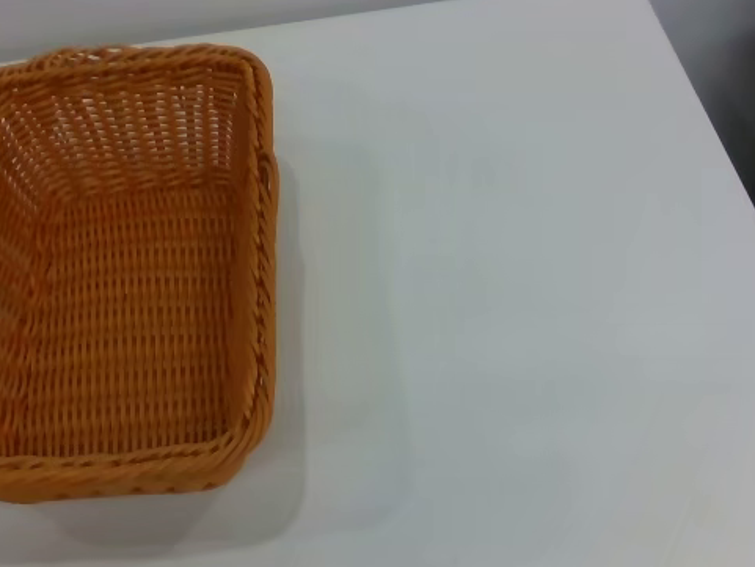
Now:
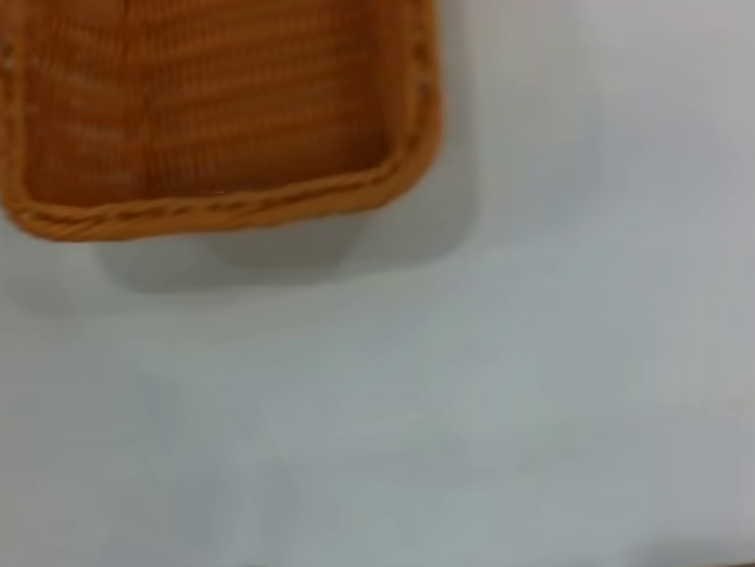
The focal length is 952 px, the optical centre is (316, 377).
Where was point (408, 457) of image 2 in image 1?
out of view
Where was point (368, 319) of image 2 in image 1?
out of view
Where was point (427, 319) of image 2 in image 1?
out of view
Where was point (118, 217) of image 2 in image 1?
out of view
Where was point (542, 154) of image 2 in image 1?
[359, 465]
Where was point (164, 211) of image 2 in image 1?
[21, 468]
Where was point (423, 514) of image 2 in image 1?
out of view
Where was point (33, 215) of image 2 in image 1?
out of view
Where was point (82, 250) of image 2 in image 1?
out of view
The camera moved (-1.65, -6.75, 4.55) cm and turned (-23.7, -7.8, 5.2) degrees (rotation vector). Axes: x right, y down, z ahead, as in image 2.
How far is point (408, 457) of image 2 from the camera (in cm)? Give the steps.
In image 1: out of view, so can't triangulate
Depth ≈ 44.8 cm
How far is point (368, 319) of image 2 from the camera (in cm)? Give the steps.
In image 1: out of view, so can't triangulate
Depth ≈ 46.2 cm
